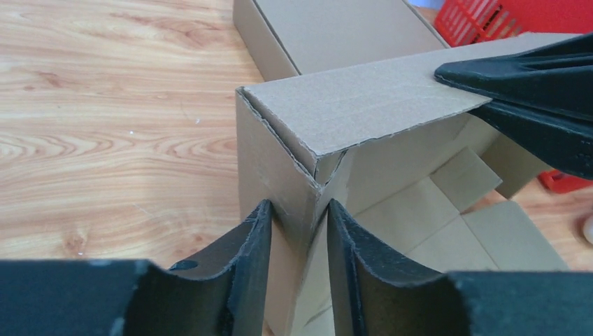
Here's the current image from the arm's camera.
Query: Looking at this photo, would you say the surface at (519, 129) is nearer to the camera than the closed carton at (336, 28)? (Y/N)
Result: Y
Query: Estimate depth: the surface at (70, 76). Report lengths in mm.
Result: around 304 millimetres
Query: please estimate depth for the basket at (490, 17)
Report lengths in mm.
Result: around 472 millimetres
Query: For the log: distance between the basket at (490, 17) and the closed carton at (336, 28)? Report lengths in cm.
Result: around 28.2 centimetres
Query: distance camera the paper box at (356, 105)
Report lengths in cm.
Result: around 13.1 centimetres
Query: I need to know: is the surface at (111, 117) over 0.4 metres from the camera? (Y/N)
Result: N
